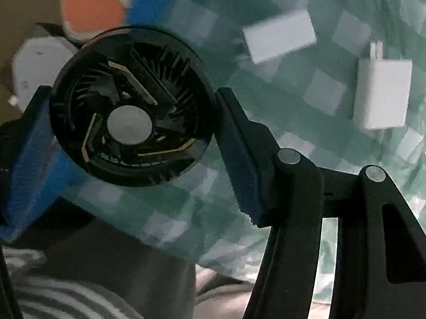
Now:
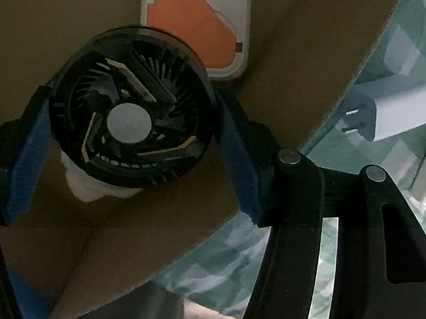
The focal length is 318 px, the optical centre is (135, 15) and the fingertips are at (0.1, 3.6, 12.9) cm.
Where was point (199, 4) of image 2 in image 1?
out of view
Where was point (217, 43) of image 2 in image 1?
[110, 11]
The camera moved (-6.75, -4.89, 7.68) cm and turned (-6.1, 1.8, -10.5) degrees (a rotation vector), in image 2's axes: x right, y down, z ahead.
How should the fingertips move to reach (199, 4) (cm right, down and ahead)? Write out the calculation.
In image 1: out of view, so can't triangulate
Depth ≈ 17.0 cm
Right of the camera = (x - centre x) · depth / focal length = (199 - 135) · 17.0 / 318 = 3.4 cm
Down from the camera = (y - centre y) · depth / focal length = (4 - 15) · 17.0 / 318 = -0.6 cm
From the fingertips = (right, down, depth) - fingertips = (3.4, -0.6, 17.0) - (0.1, 3.6, 12.9) = (3.3, -4.2, 4.1) cm
Between the fingers? no
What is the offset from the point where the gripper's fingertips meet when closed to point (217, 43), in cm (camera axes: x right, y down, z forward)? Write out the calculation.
In image 1: (110, 11)
Lens distortion: small
Corrected for the turn = (110, 11) rotated by (6.1, -1.8, 10.5) degrees = (104, -28)
Parallax in x = 104 - 217 = -113 px
Pixels from centre = 104 - 135 = -31 px
Depth = (focal length · move right - pixels from centre · move ahead) / parallax = (318 · (-6.75) - (-31) · 7.68) / (-113) = (-2146.5 - (-238.08)) / (-113) = -1908.42 / (-113) = 16.9 cm
Right of the camera = (x - centre x) · depth / focal length = (217 - 135) · 16.9 / 318 = 4.4 cm
Down from the camera = (y - centre y) · depth / focal length = (43 - 15) · 16.9 / 318 = 1.5 cm
From the fingertips = (right, down, depth) - fingertips = (4.4, 1.5, 16.9) - (0.1, 3.6, 12.9) = (4.3, -2.1, 4.0) cm
Between the fingers? no
